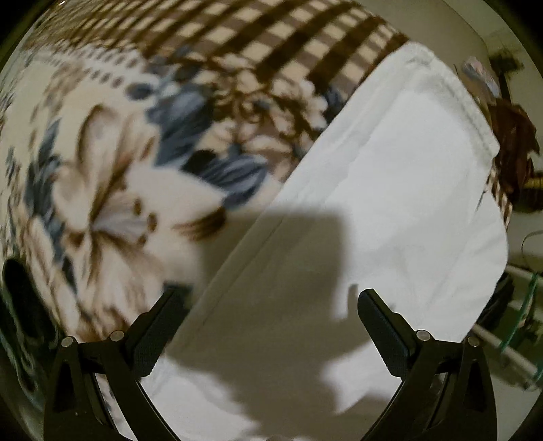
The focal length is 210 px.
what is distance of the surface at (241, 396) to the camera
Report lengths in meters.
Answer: 0.138 meters.
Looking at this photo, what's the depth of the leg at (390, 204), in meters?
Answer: It's 0.127 meters away.
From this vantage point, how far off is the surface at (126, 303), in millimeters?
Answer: Close to 122 millimeters.
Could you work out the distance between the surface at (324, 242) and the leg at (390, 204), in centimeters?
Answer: My estimate is 5.7 centimeters.
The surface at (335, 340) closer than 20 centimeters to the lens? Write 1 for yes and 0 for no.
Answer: 1
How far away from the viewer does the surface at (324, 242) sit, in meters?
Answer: Close to 0.127 meters.
